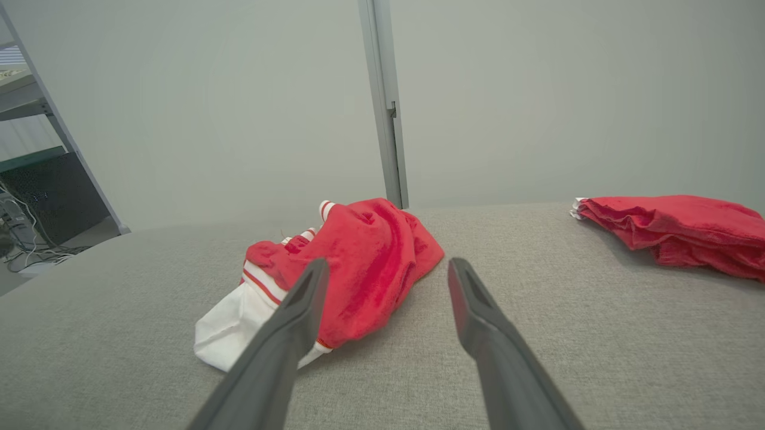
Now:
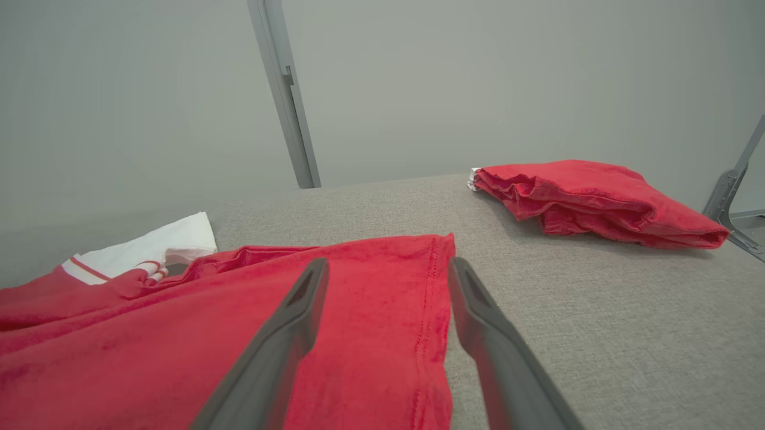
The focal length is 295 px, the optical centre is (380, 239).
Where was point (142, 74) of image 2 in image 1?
[271, 107]
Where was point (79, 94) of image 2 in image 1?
[219, 122]
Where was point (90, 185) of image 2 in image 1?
[217, 195]
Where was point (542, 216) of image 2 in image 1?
[657, 247]
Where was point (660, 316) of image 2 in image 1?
out of view
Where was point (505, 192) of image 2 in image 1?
[618, 222]
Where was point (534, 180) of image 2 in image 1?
[653, 213]
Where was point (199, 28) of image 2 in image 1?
[322, 70]
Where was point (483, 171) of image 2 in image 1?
[590, 201]
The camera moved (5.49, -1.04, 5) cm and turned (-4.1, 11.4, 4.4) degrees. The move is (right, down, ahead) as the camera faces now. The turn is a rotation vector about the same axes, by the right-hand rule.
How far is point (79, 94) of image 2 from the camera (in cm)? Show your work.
In image 1: (219, 122)
Lens distortion: too large to triangulate
Estimated depth ≈ 60.5 cm
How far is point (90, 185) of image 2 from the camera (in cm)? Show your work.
In image 1: (217, 195)
Lens distortion: too large to triangulate
Estimated depth ≈ 71.4 cm
